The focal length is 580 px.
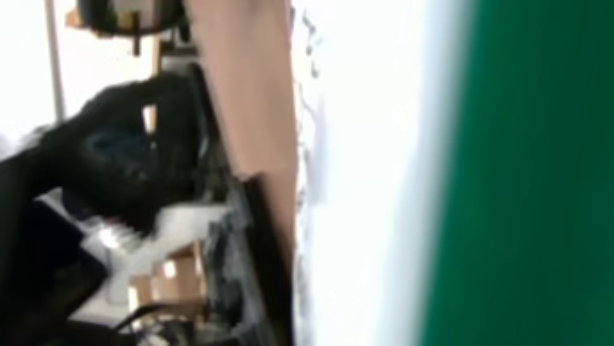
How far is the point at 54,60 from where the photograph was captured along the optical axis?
2.617 metres

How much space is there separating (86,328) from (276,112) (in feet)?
0.549

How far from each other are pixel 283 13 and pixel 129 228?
0.540 ft

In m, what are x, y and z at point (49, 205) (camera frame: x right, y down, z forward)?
(-0.110, 0.014, 0.270)

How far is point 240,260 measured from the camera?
395mm

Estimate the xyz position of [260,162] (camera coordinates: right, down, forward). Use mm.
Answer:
(-32, -8, 435)

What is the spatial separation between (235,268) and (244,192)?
2.24 inches

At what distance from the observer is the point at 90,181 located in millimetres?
269

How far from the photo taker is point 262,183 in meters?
0.432

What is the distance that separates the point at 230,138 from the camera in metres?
0.528

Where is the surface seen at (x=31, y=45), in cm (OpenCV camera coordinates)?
(-113.5, -53.5, 258.2)

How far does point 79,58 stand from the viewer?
262.7cm

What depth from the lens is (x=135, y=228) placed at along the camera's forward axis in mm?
275

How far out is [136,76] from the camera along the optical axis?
259.0 cm

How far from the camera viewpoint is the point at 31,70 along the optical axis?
8.584 feet
